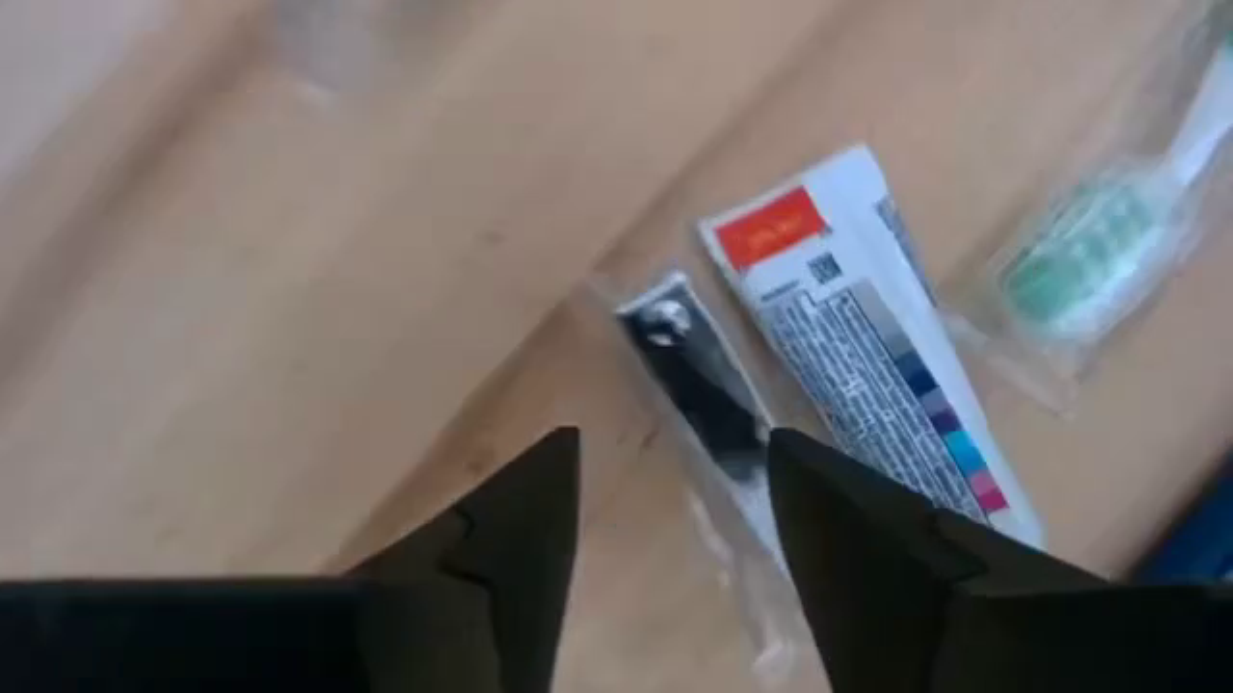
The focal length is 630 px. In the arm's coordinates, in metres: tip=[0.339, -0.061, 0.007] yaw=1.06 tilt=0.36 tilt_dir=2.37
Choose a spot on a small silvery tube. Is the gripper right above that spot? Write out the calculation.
Small silvery tube: pixel (698, 382)
Spot straight below the gripper: (664, 447)
Gap right in the picture ≈ 0.007 m
Gap up in the picture ≈ 0.013 m
Picture right, in the arm's axes = (cos(yaw), sin(yaw)) = (cos(1.06), sin(1.06)) = (0.489, 0.872)
Picture up, in the arm's axes = (-sin(yaw), cos(yaw)) = (-0.872, 0.489)
Move = gap right × picture right + gap up × picture up = 0.007 × (0.489, 0.872) + 0.013 × (-0.872, 0.489) = (-0.008, 0.012) m
New position = tip + move = (0.339, -0.061) + (-0.008, 0.012) = (0.331, -0.049) m
Distance to move = √((-0.008)² + 0.012²) = 0.014 m
Lined up (within 0.02 m)? 0.014 < 0.02, so yes
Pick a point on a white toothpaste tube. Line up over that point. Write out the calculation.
White toothpaste tube: pixel (862, 328)
Spot straight below the gripper: (664, 447)
Gap right in the picture ≈ 0.036 m
Gap up in the picture ≈ 0.024 m
Picture right, in the arm's axes = (cos(yaw), sin(yaw)) = (cos(1.06), sin(1.06)) = (0.489, 0.872)
Picture up, in the arm's axes = (-sin(yaw), cos(yaw)) = (-0.872, 0.489)
Move = gap right × picture right + gap up × picture up = 0.036 × (0.489, 0.872) + 0.024 × (-0.872, 0.489) = (-0.003, 0.043) m
New position = tip + move = (0.339, -0.061) + (-0.003, 0.043) = (0.336, -0.018) m
Distance to move = √((-0.003)² + 0.043²) = 0.043 m
Lined up already (within 0.02 m)? 0.043 ≥ 0.02, so no
